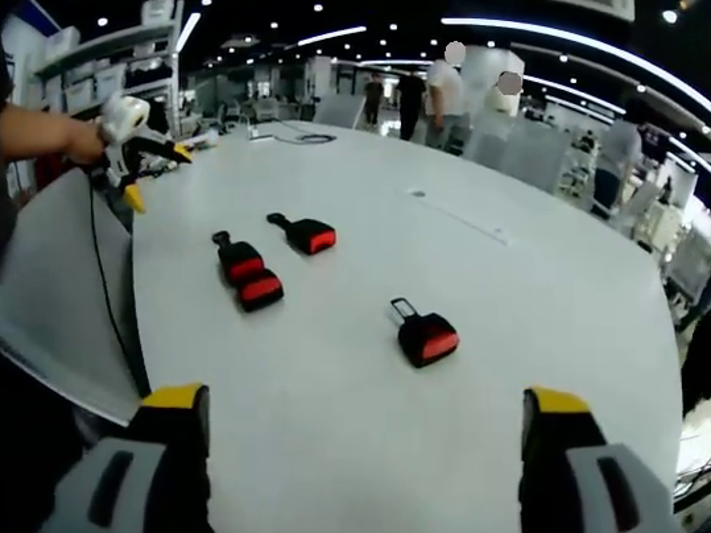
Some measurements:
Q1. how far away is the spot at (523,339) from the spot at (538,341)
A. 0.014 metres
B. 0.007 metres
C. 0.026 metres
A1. C

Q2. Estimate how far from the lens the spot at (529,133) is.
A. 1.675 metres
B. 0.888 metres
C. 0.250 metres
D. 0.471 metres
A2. B

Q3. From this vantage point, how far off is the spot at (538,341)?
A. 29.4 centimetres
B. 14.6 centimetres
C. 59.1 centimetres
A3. A

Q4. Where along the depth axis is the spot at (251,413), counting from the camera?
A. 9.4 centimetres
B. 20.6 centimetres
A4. B

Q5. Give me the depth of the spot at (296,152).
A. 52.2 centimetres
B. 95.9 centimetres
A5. B

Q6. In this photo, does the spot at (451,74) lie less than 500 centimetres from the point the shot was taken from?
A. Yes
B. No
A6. A

